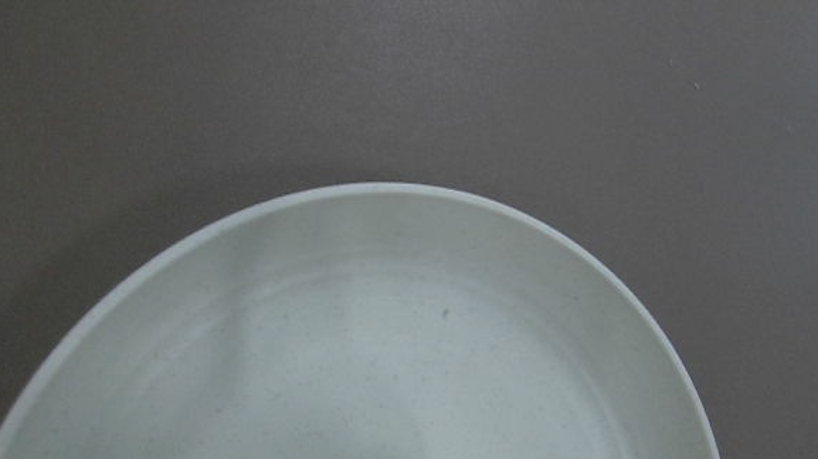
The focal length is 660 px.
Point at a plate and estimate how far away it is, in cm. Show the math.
Location: (362, 378)
Endpoints: (17, 403), (699, 403)
Apparent size = 699 − 17 = 682 px
Physical size ≈ 18.1 cm
Distance from the camera = focal length × physical size ÷ apparent size = 660 × 18.1 ÷ 682 = 17.5 cm
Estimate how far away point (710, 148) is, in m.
0.261
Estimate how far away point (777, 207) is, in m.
0.272
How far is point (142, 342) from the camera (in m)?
0.153
